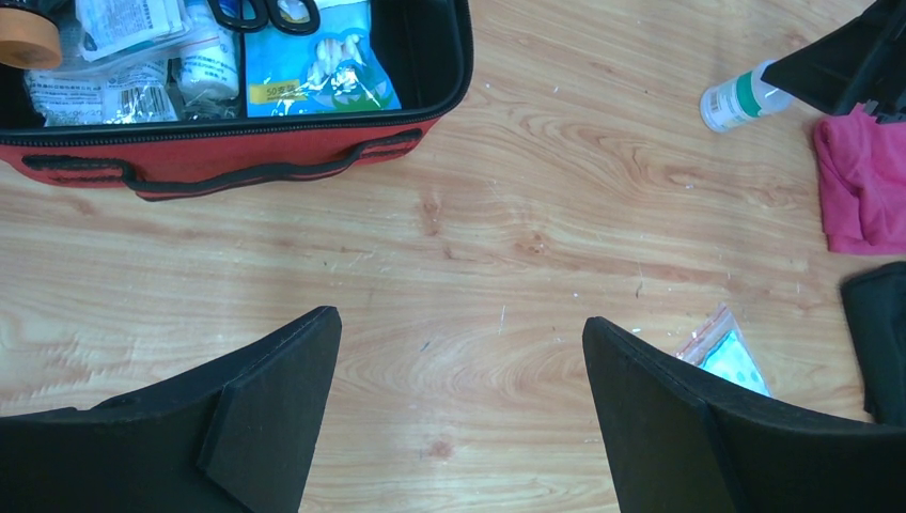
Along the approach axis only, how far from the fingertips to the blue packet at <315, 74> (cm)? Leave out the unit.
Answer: 18.9
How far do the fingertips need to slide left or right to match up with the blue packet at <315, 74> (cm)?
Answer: left 9.3
